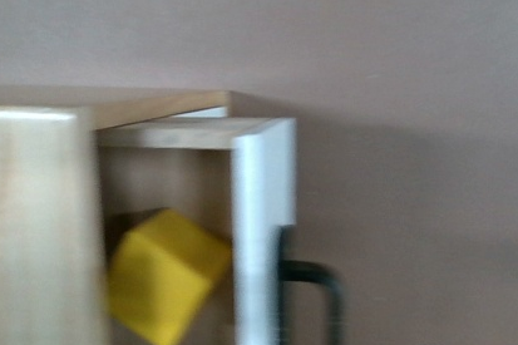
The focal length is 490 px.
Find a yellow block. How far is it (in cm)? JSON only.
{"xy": [169, 262], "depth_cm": 25.2}
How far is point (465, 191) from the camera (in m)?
0.386
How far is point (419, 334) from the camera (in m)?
0.417
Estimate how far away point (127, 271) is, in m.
0.255
